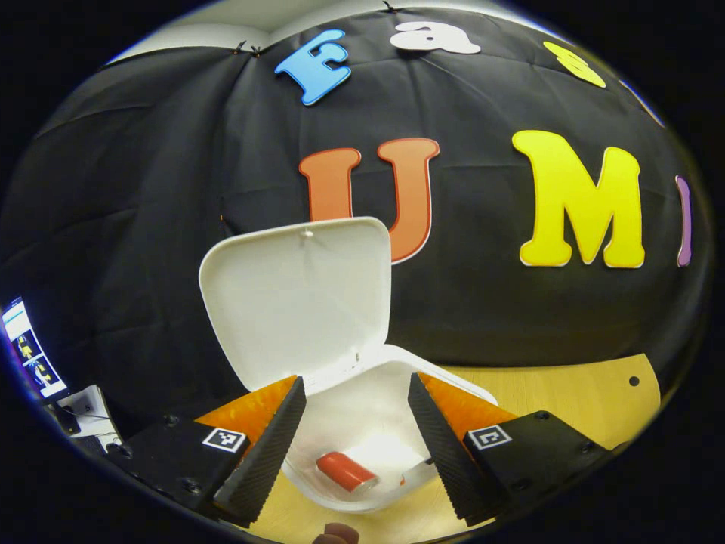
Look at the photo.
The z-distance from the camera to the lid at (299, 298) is 20.5cm.
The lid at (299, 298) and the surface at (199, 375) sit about 63.1cm from each other.
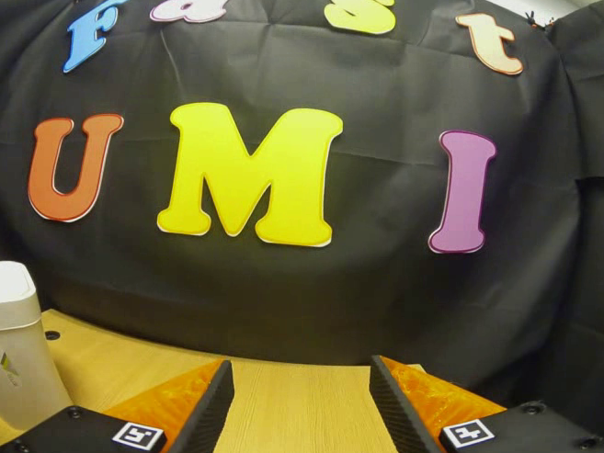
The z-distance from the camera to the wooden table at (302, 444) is 36.4cm.
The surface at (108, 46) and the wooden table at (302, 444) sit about 116.4cm from each other.
